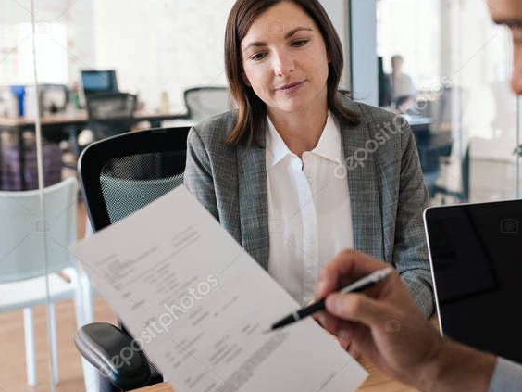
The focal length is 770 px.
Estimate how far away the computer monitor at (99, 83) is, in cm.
316.2
